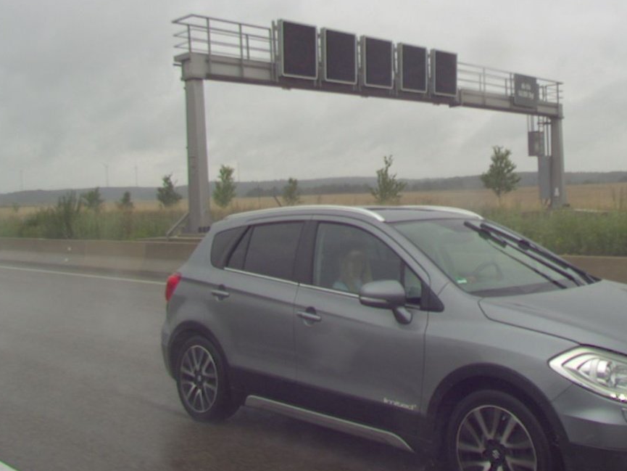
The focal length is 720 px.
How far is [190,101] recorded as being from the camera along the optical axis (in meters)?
19.7

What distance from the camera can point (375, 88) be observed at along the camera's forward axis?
23891mm

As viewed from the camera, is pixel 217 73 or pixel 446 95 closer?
pixel 217 73

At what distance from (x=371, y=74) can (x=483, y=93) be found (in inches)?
249

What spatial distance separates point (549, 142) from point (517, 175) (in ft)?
26.6

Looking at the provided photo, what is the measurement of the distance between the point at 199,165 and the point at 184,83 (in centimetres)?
224

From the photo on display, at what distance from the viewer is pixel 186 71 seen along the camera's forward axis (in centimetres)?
1974

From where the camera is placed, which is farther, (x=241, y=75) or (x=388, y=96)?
(x=388, y=96)

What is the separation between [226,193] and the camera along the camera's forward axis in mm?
64048

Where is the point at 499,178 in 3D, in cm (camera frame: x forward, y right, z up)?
(4171, 1097, 329)

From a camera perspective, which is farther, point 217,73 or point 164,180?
point 164,180

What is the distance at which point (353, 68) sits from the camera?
22851mm

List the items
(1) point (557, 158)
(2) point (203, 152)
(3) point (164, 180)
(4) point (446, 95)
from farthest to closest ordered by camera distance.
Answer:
(3) point (164, 180), (1) point (557, 158), (4) point (446, 95), (2) point (203, 152)

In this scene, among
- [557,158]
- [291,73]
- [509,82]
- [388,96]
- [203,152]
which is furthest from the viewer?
[557,158]

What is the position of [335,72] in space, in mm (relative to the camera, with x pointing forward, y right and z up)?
(22500, 734, 4926)

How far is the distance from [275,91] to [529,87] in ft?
45.2

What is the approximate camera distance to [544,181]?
32896mm

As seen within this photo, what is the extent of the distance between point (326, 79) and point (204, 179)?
519 centimetres

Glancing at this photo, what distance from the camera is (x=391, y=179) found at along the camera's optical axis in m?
49.0

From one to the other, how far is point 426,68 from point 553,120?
10219mm

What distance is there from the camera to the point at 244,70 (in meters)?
20.6

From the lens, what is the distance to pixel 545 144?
33.2 metres

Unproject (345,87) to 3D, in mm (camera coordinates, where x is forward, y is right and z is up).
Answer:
(22759, 1035, 4558)
